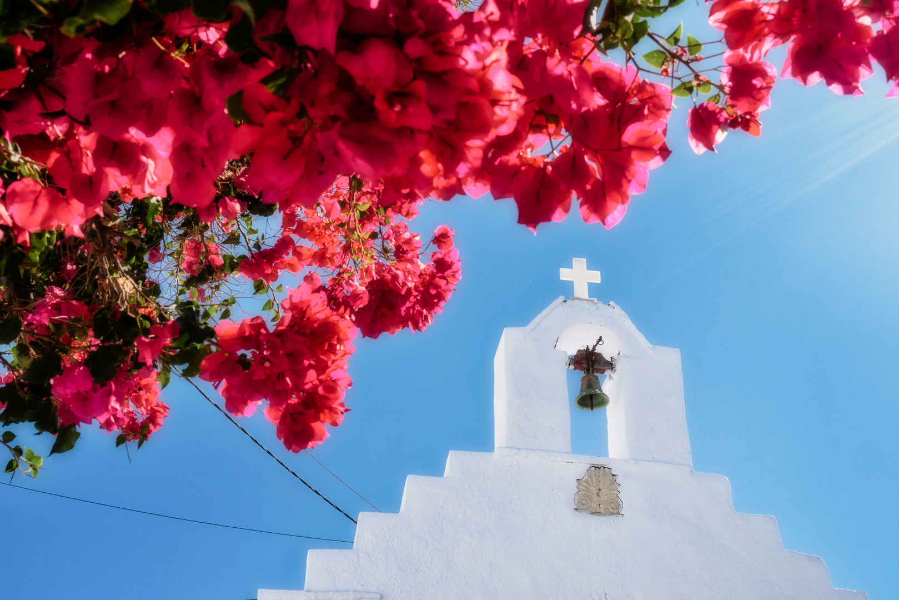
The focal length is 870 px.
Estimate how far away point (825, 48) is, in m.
0.55
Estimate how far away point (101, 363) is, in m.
0.70
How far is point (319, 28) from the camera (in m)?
0.51
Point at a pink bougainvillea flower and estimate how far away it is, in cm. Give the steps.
Location: (748, 83)
Edge pixels: (729, 51), (762, 110)
Size in pixels = sqrt((762 - 729)^2 + (110 - 51)^2) = 68 px
Actual size ≈ 4.5 cm
Distance = focal length * actual size / size in pixels = 870 * 4.5 / 68 = 57.6 cm
